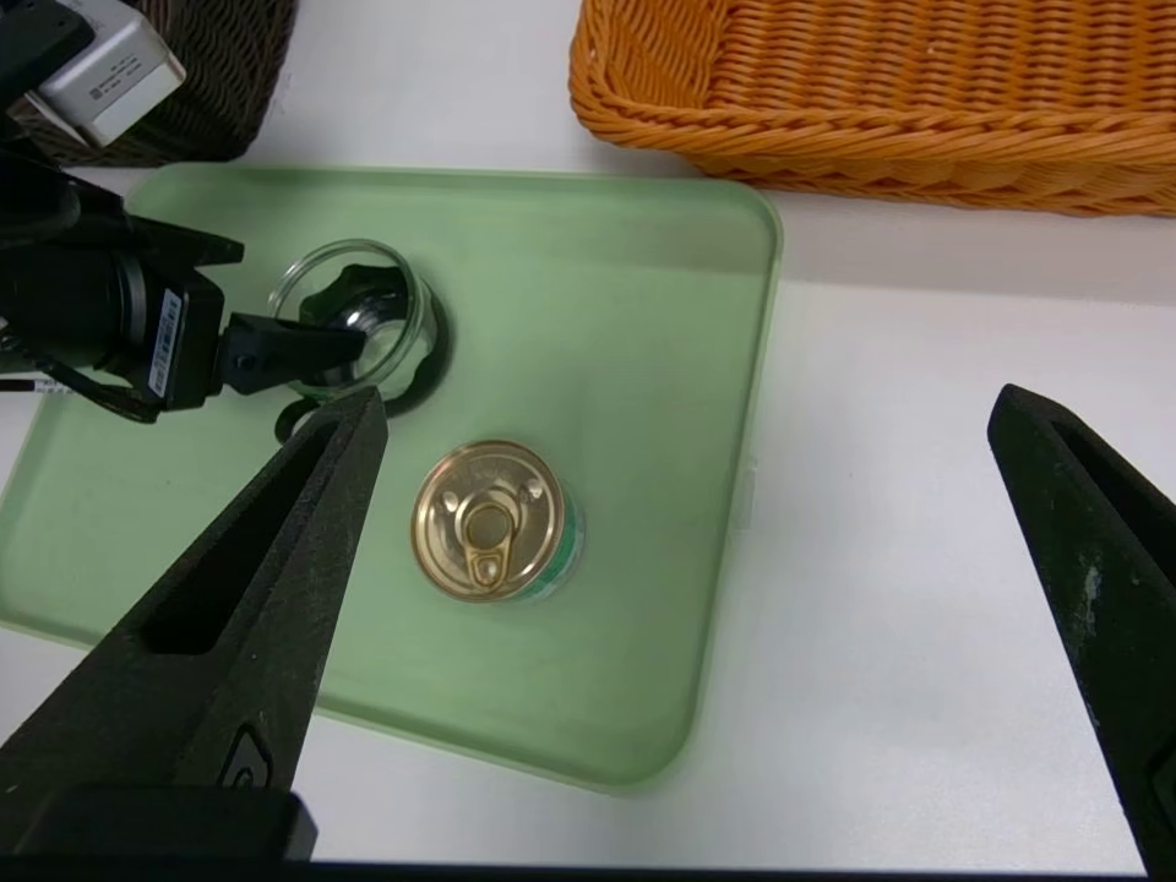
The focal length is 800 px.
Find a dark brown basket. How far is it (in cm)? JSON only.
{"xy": [221, 59], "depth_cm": 42.4}
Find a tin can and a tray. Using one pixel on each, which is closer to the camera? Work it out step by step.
Tin can: pixel (497, 518), depth ~ 31.9 cm
Tray: pixel (595, 273), depth ~ 38.2 cm
Depths: 31.9 < 38.2
Closer: tin can
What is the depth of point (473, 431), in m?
0.372
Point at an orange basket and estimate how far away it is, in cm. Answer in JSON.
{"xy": [1047, 90], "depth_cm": 34.9}
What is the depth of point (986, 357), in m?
0.328
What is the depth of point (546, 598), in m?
0.339
